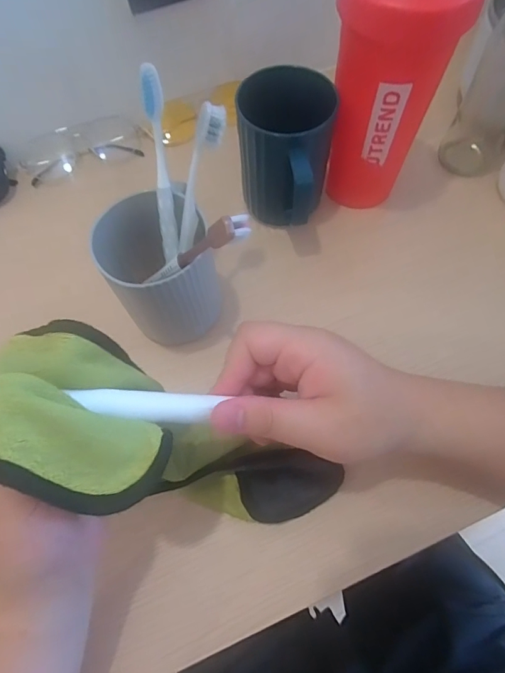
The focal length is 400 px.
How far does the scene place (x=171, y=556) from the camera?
0.29 meters

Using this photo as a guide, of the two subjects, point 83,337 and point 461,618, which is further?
point 461,618

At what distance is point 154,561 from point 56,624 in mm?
96

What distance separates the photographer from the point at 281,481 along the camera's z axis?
29.7 cm

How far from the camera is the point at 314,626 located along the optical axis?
1.668 feet

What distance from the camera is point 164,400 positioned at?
0.21m

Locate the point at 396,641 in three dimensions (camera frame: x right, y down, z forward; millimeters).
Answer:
(158, 336, 443)

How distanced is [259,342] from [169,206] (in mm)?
135

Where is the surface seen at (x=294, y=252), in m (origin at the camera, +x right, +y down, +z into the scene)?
(0.041, -0.082, 0.392)

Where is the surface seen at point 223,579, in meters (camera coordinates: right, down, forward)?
(-0.020, 0.170, 0.280)

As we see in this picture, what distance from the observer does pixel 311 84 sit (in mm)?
324

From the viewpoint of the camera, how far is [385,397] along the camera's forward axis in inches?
8.48

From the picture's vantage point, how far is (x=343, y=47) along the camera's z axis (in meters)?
0.29

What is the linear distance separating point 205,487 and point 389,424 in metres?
0.15

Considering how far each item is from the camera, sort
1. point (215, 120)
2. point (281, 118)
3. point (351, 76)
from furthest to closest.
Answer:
point (281, 118)
point (351, 76)
point (215, 120)

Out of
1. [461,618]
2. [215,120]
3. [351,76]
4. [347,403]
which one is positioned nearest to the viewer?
[347,403]

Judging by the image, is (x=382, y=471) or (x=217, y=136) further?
(x=382, y=471)

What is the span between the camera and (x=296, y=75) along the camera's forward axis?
0.32 metres

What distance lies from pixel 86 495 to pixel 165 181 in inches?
8.21

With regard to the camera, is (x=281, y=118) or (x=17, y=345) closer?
(x=17, y=345)

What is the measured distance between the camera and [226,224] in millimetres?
203

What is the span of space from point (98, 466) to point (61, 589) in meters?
0.07

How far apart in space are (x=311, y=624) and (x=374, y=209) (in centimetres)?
51.1
